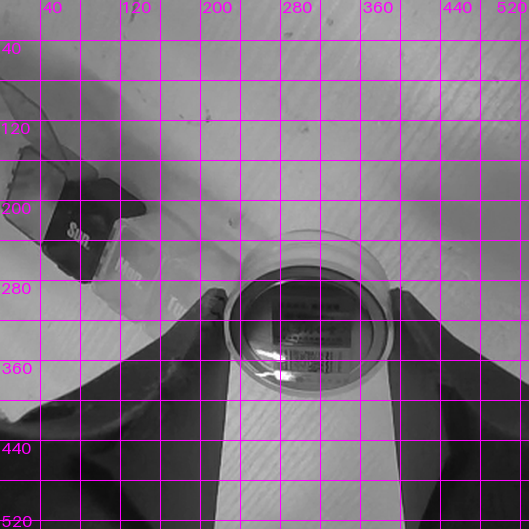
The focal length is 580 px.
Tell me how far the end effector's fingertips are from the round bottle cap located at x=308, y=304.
About 0.7 in
